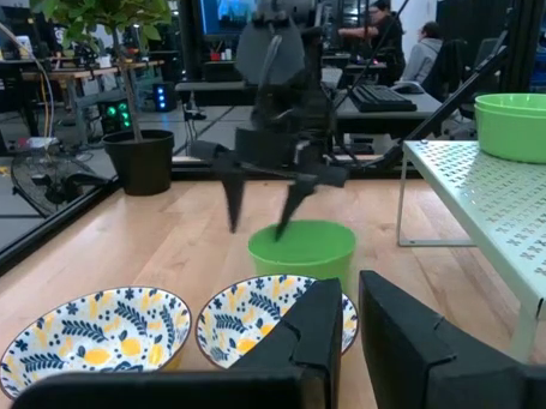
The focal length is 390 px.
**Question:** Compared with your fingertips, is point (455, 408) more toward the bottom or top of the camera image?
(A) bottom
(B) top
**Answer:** A

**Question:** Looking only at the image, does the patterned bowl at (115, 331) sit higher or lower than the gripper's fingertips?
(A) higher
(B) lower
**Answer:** B

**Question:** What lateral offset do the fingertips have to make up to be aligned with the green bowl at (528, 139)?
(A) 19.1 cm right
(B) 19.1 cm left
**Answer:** A

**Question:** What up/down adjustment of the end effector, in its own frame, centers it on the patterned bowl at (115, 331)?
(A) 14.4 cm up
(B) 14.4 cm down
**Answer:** B

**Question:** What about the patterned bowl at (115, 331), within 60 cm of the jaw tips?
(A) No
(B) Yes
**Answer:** B

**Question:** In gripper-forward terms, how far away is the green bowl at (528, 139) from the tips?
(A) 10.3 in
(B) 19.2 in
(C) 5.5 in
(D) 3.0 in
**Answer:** A

